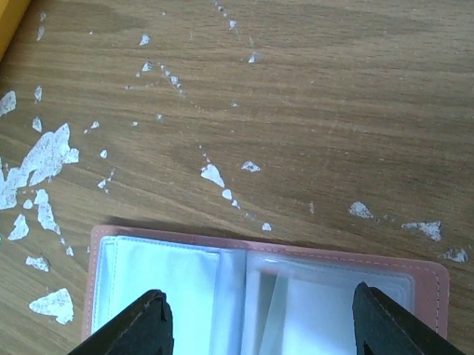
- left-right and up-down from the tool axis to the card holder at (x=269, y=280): Right: 3 mm and down: 23 mm.
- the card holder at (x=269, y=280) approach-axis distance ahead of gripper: 38 mm.
